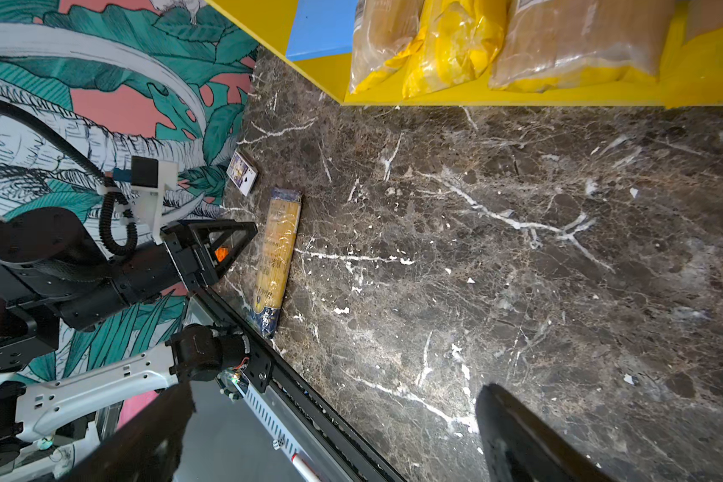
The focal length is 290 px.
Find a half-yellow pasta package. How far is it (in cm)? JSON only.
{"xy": [455, 46], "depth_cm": 20.5}
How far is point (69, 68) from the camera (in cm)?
53.4
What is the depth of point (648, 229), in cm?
25.6
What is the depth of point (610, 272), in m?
0.268
